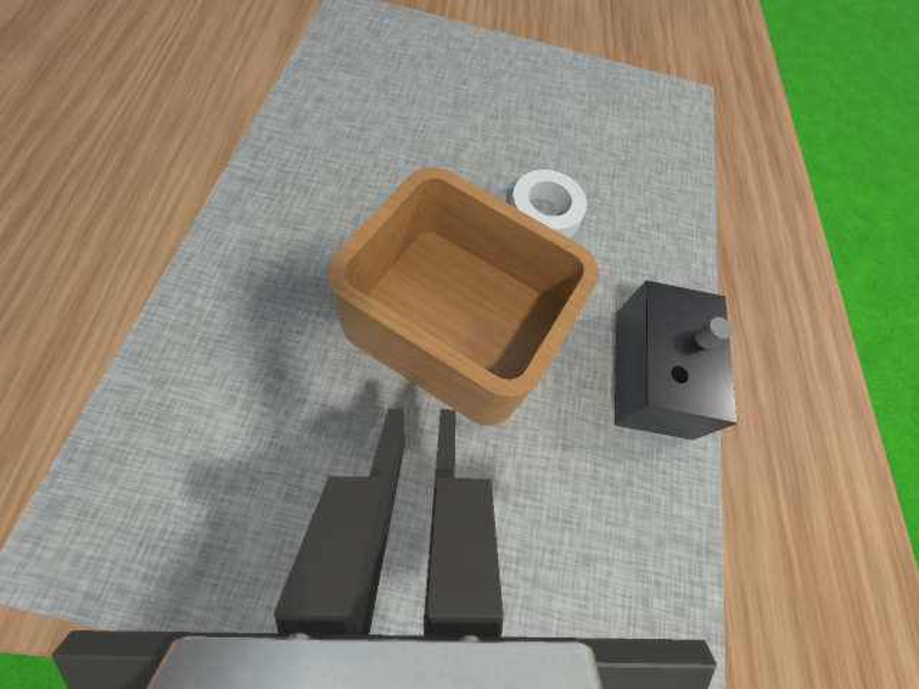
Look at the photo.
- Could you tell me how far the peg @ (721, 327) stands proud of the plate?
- about 0.6 inches
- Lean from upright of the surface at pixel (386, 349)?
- about 0 deg
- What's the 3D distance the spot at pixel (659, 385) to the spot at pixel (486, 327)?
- about 4.2 inches
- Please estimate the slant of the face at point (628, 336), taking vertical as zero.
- about 0 deg
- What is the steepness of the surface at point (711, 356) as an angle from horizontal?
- about 1 deg
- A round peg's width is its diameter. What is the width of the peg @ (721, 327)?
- about 0.5 inches
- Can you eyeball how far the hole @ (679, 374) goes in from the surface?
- about 0.3 inches
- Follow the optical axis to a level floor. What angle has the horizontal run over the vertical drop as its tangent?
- about 25 deg
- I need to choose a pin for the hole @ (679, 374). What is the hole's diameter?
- about 0.4 inches
